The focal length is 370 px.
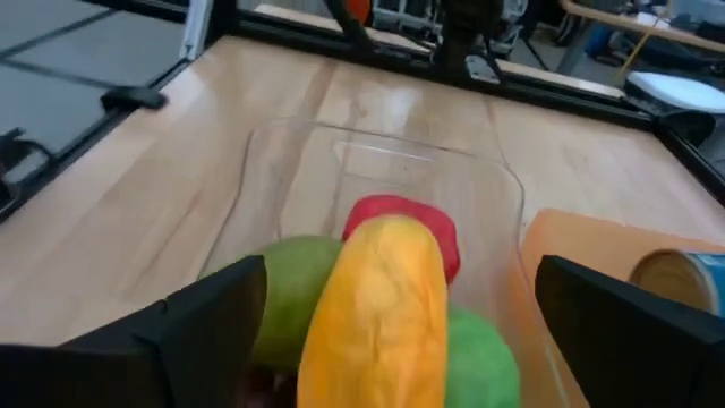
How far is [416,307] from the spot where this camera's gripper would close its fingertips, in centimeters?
2.3

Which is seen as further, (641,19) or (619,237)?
(641,19)

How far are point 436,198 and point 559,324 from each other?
10.90 inches

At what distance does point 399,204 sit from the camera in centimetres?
24.5

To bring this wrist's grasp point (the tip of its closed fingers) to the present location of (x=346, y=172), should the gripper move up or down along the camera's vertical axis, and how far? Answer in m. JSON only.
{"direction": "up", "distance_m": 0.051}

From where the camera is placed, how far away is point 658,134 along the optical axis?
59.2 centimetres

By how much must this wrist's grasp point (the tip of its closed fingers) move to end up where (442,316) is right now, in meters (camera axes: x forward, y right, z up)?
(0.023, 0.017, -0.022)

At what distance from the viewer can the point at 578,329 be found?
8.7cm

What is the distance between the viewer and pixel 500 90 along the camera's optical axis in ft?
1.89

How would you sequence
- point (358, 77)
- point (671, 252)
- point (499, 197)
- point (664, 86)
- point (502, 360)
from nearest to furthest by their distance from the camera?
point (502, 360) < point (671, 252) < point (499, 197) < point (358, 77) < point (664, 86)

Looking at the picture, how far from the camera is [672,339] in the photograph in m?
0.06

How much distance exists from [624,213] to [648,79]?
1743mm

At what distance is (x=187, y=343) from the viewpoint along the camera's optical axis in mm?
67

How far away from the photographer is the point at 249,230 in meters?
0.29

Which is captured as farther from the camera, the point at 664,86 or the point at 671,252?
the point at 664,86

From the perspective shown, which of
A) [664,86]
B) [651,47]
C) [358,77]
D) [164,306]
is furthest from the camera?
[651,47]

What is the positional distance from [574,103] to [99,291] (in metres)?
0.66

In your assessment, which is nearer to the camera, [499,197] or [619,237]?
[619,237]

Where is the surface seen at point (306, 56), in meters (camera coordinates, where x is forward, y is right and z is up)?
(0.555, -0.089, 0.226)

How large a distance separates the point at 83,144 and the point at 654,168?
26.99 inches

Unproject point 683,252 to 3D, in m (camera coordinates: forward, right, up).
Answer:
(0.257, 0.226, -0.033)

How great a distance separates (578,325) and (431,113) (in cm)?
44.2

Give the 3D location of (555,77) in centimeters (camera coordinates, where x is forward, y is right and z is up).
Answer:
(69.7, 36.4, 24.4)

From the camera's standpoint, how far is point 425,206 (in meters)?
0.25

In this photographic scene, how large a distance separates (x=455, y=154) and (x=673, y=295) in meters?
0.24

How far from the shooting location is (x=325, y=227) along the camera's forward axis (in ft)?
1.02

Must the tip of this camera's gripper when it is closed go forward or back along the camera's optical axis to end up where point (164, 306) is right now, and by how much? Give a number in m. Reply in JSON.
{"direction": "back", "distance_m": 0.038}
